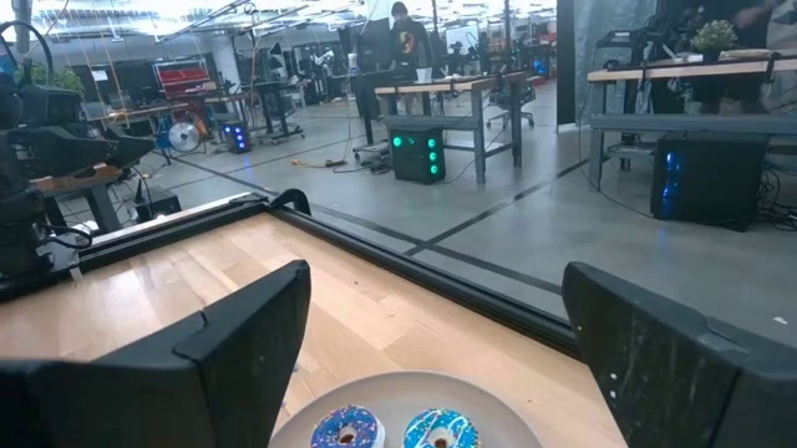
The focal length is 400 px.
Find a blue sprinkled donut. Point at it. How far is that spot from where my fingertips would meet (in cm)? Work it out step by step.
Where the fingertips would meet: pixel (435, 292), depth ≈ 10.9 cm
Blue sprinkled donut: pixel (350, 428), depth ≈ 27.1 cm
Ahead = object depth - fingertip depth = 27.1 - 10.9 = 16.2 cm
Right of the fingertips ≈ -4.2 cm
Down from the fingertips ≈ 12.0 cm
Total distance = sqrt(ahead^2 + right^2 + down^2) = sqrt(16.2^2 + (-4.2)^2 + 12.0^2) = 20.6 cm
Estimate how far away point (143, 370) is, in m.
0.05
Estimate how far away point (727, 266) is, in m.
1.80
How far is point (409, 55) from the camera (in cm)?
386.8
